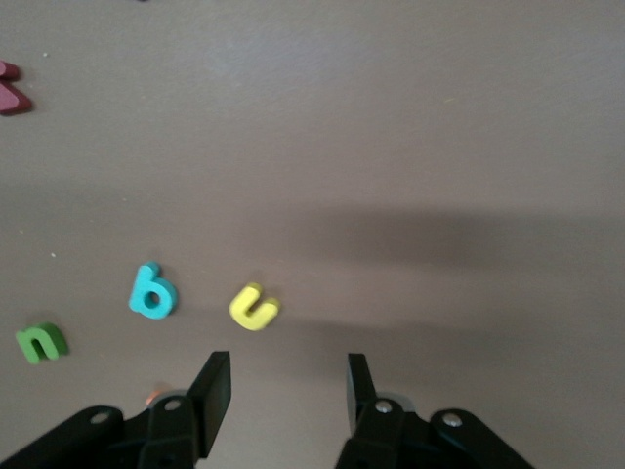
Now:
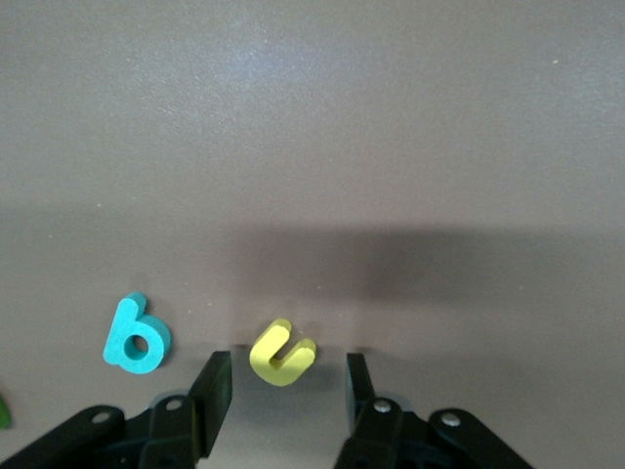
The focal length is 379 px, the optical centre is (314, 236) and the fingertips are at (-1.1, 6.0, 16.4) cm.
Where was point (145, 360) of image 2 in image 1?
[158, 309]
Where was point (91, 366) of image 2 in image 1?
[121, 312]
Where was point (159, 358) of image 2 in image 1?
[168, 308]
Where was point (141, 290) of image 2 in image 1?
[155, 259]
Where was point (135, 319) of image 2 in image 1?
[150, 280]
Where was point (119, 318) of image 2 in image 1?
[139, 279]
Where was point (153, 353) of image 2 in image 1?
[164, 304]
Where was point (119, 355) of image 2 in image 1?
[140, 305]
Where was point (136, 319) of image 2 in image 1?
[151, 280]
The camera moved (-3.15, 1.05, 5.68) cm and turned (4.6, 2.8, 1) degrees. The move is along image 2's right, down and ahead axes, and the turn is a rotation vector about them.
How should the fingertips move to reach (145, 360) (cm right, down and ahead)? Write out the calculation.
Match in image 1: (158, 309)
Lens distortion: small
With the camera's turn undone = (158, 309) rotated by (-4.6, -2.8, -1) degrees = (134, 346)
Disparity in y = 346 - 360 = -14 px
Pixels from centre = 346 - 236 = 110 px
Depth = (focal length * move down - pixels from centre * move ahead) / disparity = (379 * 1.05 - 110 * 5.68) / (-14) = (397.95 - 624.8) / (-14) = -226.85 / (-14) = 16.2 cm
Right of the camera = (x - centre x) * depth / focal length = (145 - 314) * 16.2 / 379 = -7.2 cm
Down from the camera = (y - centre y) * depth / focal length = (360 - 236) * 16.2 / 379 = 5.3 cm
From the fingertips = (right, down, depth) - fingertips = (-7.2, 5.3, 16.2) - (-1.1, 6.0, 16.4) = (-6.1, -0.7, -0.2) cm
Between the fingers? no
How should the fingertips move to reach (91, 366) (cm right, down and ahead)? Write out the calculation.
Match in image 1: (121, 312)
Lens distortion: small, but there's too little parallax to triangulate reliably
Estimated depth ~ 17.1 cm
Right of the camera ~ -10.2 cm
Down from the camera ~ 6.0 cm
From the fingertips = (right, down, depth) - fingertips = (-10.2, 6.0, 17.1) - (-1.1, 6.0, 16.4) = (-9.1, 0.0, 0.7) cm
Between the fingers? no
